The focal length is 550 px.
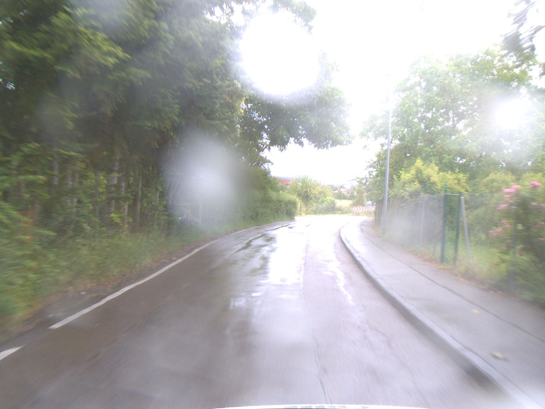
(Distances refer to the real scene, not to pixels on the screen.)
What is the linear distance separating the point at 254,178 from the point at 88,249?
2189 centimetres

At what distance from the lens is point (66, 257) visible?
26.8ft

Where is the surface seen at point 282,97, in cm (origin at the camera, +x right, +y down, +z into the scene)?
(31, -328, 1764)

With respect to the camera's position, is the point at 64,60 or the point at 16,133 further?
the point at 16,133

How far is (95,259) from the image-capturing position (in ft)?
29.2

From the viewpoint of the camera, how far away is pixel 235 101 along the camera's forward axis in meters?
13.3

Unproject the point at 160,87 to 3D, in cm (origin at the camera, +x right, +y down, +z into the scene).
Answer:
(-193, -195, 966)

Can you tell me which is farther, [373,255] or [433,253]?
[373,255]

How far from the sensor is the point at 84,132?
32.7 ft

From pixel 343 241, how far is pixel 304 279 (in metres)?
9.40

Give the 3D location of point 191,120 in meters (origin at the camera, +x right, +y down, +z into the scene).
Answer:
(-2.16, -2.14, 14.77)

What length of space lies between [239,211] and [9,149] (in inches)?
704

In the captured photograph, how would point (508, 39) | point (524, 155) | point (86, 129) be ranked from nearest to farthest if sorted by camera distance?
point (508, 39) < point (86, 129) < point (524, 155)

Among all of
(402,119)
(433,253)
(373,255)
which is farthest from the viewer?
(402,119)

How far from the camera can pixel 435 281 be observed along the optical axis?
373 inches

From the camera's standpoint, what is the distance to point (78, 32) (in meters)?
6.54

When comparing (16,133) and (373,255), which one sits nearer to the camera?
(16,133)

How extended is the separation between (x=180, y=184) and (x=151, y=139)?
6.63 m

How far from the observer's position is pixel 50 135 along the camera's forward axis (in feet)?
27.8

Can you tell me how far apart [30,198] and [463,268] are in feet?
25.7

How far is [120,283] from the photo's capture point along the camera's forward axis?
33.1 feet

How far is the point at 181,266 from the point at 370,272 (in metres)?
4.23

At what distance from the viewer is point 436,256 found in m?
12.8
